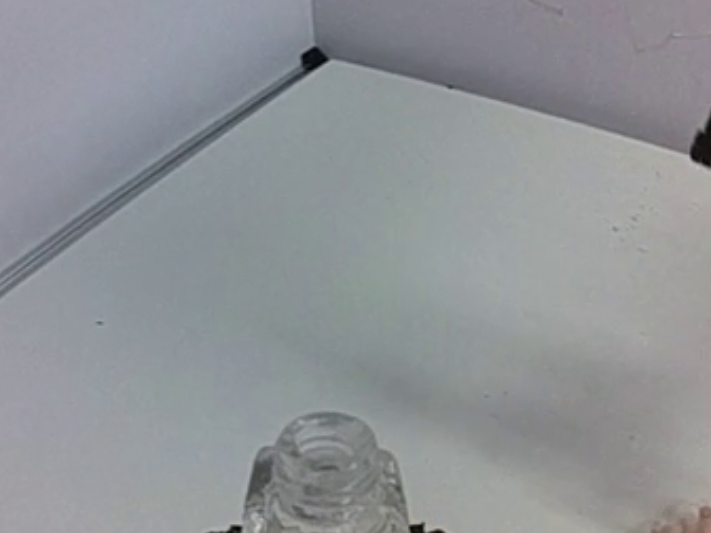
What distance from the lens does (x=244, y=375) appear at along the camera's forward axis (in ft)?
1.629

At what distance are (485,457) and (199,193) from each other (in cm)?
37.3

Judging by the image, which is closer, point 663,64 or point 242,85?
point 663,64

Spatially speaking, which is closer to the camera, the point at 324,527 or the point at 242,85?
the point at 324,527

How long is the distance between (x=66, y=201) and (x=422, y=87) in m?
0.412

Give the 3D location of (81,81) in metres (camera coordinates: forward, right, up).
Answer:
(0.613, -0.252, 0.167)

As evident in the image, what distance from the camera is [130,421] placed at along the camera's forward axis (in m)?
0.467

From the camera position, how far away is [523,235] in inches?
23.49

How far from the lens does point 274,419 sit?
469mm

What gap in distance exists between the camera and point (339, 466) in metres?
0.087

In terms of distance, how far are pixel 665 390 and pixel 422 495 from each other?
185mm

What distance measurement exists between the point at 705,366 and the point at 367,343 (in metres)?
0.246

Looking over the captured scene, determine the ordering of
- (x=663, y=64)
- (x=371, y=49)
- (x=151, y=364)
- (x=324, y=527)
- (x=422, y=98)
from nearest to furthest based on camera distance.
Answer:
(x=324, y=527) → (x=151, y=364) → (x=663, y=64) → (x=422, y=98) → (x=371, y=49)

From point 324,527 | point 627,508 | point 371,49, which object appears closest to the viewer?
point 324,527

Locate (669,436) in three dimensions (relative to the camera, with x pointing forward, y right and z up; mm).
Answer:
(436, 205, -115)

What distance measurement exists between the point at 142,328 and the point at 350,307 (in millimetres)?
159

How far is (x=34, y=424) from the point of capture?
46.4cm

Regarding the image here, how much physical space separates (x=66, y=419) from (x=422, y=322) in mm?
264

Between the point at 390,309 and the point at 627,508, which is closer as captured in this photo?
the point at 627,508

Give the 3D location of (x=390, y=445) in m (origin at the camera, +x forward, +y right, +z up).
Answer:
(0.447, 0.022, -0.113)

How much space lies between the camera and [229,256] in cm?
59.3

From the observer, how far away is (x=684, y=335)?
0.499m

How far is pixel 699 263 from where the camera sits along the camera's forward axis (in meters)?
0.556
